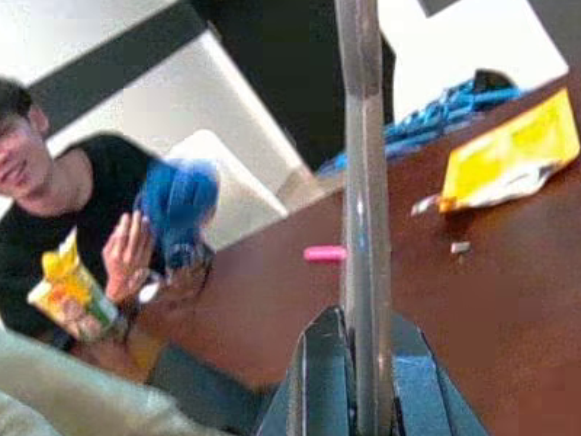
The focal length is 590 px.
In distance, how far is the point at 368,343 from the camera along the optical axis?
0.248 feet

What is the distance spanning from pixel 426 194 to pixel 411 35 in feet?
1.842

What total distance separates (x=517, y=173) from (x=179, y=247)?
2.038 feet

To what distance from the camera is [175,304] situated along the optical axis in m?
0.857

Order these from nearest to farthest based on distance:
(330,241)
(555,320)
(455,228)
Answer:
(555,320)
(455,228)
(330,241)

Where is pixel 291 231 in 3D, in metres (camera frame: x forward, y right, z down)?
(0.786, 0.002, 0.019)

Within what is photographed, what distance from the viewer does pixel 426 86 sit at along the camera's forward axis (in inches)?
41.75

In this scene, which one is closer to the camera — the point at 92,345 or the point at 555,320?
the point at 555,320

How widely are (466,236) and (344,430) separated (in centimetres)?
43.6

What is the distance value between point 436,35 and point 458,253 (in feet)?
2.197

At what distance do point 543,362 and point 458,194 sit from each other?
9.38 inches

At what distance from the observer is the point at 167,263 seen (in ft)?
3.303

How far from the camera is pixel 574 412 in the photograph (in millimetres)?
278

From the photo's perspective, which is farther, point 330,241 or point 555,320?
point 330,241

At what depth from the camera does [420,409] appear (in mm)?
75

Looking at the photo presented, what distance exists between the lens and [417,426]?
0.238 feet

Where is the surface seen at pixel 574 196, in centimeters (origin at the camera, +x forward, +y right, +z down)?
(43.6, 21.3, -1.6)

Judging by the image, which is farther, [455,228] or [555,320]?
[455,228]

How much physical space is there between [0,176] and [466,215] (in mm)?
806

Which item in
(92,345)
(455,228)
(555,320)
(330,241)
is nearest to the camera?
(555,320)

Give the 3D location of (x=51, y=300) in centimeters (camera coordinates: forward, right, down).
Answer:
(95.2, -38.2, 13.2)

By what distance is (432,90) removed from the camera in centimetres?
105.4

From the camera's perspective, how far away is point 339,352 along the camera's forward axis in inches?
3.35
